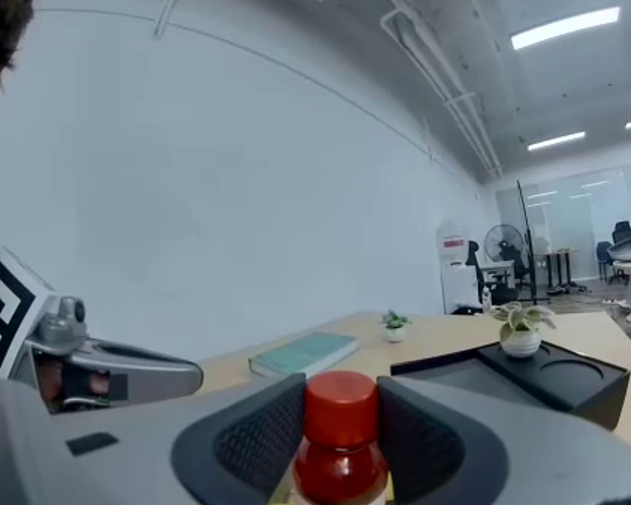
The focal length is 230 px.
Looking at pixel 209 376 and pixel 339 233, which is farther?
pixel 339 233

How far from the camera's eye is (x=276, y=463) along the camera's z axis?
0.066 meters

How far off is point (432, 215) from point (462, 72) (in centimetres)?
267.3

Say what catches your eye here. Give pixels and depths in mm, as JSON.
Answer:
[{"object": "small bottle", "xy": [342, 471], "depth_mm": 70}]

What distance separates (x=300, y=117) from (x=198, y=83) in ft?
1.792

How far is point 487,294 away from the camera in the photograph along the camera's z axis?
1.466 meters

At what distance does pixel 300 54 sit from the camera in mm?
1254

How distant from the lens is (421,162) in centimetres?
221.2

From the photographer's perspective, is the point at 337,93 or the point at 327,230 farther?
the point at 337,93

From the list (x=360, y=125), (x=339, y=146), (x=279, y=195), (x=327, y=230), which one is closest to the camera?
(x=279, y=195)

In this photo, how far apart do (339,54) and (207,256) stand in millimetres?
1954

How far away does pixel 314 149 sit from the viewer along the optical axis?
3.863 feet

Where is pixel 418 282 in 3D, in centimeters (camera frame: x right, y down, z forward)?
(83.5, 24.1, 170.2)

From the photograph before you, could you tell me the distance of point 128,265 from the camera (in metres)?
0.592

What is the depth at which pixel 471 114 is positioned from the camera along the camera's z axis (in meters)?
2.429

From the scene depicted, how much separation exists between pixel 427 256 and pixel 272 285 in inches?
61.18

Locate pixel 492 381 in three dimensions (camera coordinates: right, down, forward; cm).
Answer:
(23.0, 17.0, 21.9)

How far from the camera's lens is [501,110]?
3192mm
